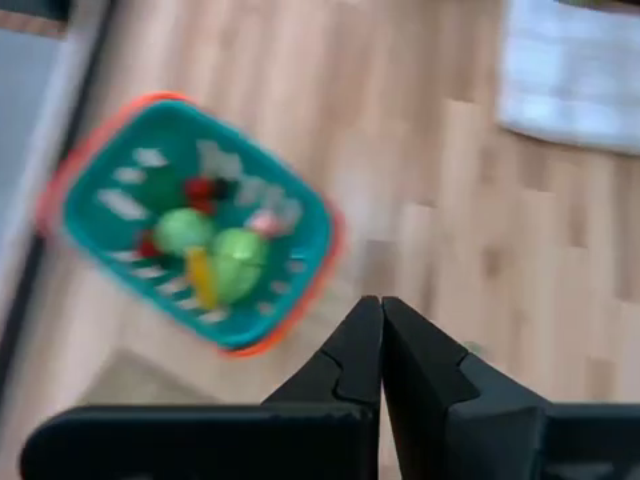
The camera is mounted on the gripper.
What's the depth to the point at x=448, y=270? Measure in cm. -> 48.0cm
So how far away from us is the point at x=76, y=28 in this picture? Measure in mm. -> 516mm
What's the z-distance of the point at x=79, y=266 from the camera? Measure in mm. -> 460mm
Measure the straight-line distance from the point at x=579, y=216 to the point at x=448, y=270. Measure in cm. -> 18.3cm
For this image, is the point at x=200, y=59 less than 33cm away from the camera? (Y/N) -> N
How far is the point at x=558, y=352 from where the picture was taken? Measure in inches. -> 18.3in
